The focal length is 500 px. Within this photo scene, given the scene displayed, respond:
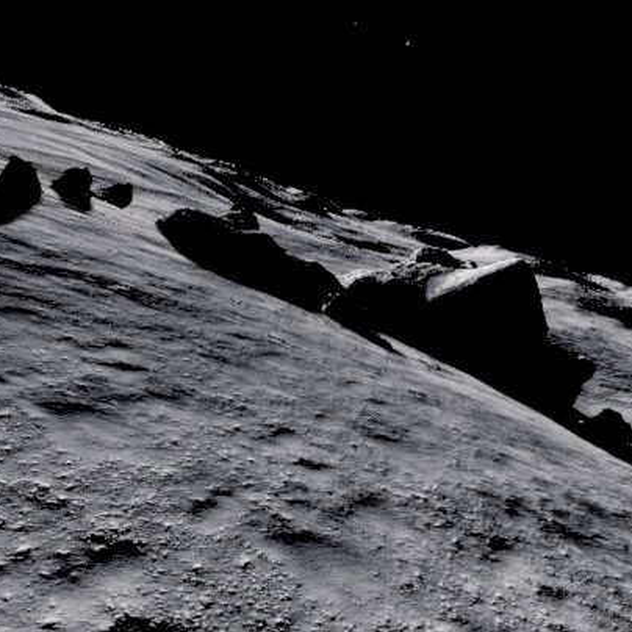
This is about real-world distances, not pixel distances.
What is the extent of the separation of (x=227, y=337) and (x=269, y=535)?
733cm

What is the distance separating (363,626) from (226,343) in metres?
8.25

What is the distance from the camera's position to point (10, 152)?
7340 cm

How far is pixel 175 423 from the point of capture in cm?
855

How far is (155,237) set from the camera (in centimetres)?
2361

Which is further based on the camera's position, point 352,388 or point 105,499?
point 352,388

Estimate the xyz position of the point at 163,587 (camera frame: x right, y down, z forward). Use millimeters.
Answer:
(-1579, 2849, 5371)

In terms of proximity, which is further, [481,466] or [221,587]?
[481,466]

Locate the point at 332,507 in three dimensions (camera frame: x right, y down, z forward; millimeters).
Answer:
(271, 2908, 7600)

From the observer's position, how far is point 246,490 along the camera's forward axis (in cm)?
737

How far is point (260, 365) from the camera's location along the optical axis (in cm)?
1222

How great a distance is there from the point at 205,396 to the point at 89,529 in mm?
4090

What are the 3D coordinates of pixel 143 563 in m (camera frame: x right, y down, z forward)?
(-1.86, 2.70, 5.58)

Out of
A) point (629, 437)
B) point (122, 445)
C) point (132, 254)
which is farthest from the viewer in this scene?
point (629, 437)

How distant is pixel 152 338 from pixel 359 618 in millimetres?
7849

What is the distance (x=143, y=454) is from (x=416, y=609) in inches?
168

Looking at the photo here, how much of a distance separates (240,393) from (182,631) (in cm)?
565

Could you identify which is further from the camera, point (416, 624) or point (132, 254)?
point (132, 254)

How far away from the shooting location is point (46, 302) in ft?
38.4

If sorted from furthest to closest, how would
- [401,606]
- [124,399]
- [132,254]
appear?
[132,254], [124,399], [401,606]

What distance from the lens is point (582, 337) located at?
7437 centimetres

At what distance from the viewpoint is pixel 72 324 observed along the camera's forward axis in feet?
36.2

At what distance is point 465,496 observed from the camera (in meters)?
9.22
